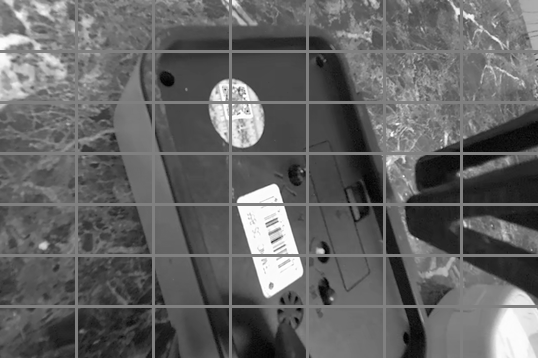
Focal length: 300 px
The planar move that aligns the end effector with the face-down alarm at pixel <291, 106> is 0.027 metres right and 0.055 metres up.
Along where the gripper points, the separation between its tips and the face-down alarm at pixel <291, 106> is 0.057 metres.
